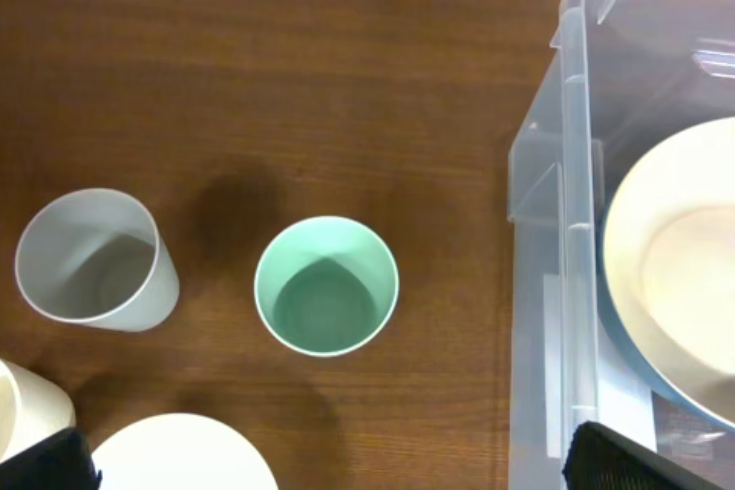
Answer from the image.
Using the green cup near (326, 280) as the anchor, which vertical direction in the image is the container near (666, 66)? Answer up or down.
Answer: up
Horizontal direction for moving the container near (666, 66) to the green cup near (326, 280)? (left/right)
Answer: left
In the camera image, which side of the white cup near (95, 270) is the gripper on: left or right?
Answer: right
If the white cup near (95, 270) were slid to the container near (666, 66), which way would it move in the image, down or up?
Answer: up
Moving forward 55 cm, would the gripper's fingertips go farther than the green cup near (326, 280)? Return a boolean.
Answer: true
